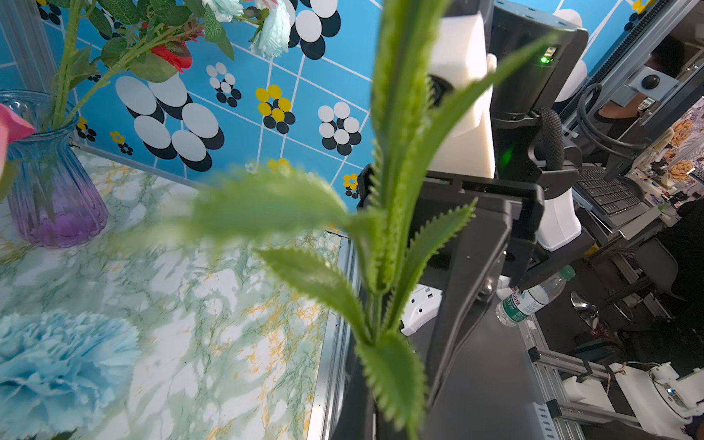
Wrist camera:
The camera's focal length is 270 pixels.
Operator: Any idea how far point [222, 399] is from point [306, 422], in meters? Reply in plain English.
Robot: It comes to 0.135 m.
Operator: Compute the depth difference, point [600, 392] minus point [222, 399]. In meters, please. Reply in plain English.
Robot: Approximately 0.236 m.
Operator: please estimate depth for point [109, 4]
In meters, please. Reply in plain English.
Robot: Maybe 0.315 m.
